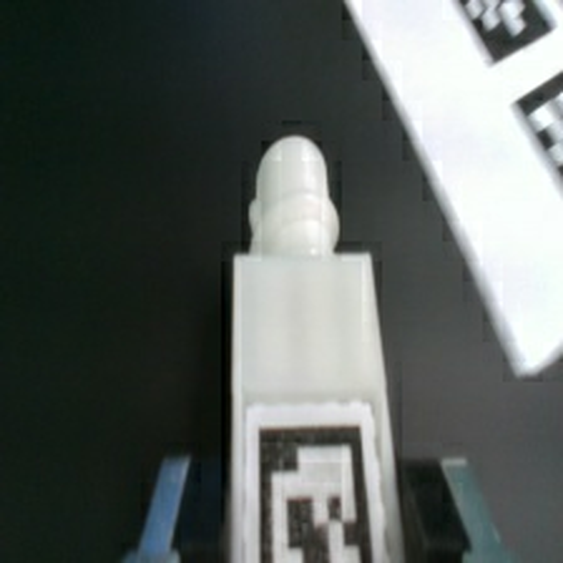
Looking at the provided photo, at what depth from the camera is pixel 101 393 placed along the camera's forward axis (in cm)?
10.6

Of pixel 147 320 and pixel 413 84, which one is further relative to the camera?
pixel 413 84

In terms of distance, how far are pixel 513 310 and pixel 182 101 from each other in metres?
0.12

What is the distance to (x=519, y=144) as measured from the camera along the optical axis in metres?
0.16

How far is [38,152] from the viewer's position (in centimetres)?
12.8

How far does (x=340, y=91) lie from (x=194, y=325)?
79mm

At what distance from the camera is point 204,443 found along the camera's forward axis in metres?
0.10

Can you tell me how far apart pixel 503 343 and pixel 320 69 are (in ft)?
0.28

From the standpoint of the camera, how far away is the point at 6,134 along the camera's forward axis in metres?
0.13

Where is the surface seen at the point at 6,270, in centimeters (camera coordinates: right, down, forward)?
(-7.9, -0.1, 11.2)

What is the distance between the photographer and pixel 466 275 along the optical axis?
135 millimetres

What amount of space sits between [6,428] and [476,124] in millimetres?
168

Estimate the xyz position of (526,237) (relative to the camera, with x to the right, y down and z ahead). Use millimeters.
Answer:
(87, -8, 144)

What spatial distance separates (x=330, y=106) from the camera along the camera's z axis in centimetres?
15.2

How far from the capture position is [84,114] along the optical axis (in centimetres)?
13.5

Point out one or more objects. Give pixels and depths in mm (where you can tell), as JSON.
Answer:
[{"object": "marker board", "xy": [478, 152], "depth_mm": 155}, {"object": "white leg", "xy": [300, 353]}]

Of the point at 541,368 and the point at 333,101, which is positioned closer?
the point at 541,368

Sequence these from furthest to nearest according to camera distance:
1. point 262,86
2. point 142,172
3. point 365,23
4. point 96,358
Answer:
point 365,23 > point 262,86 > point 142,172 > point 96,358
